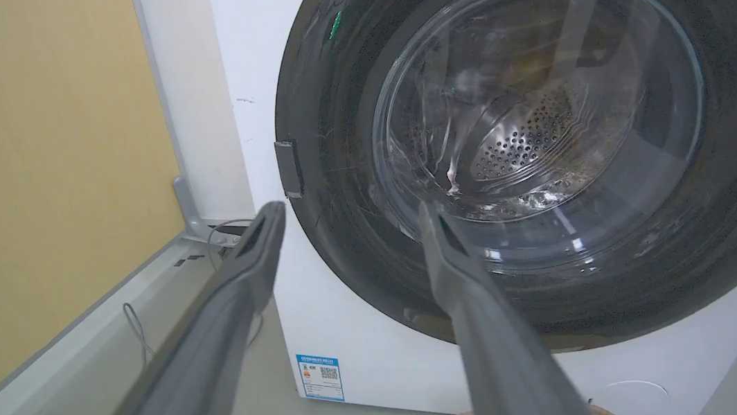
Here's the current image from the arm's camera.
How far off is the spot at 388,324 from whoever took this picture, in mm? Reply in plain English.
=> The z-distance from the camera to the spot at 388,324 is 476mm.
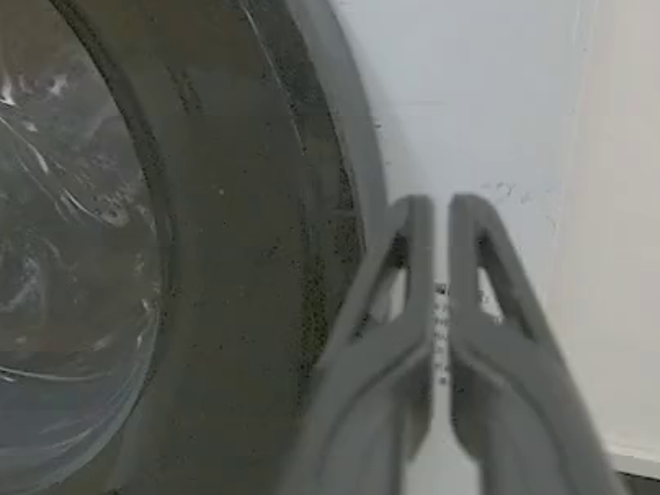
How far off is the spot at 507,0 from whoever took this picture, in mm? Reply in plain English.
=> The z-distance from the camera to the spot at 507,0 is 266mm.
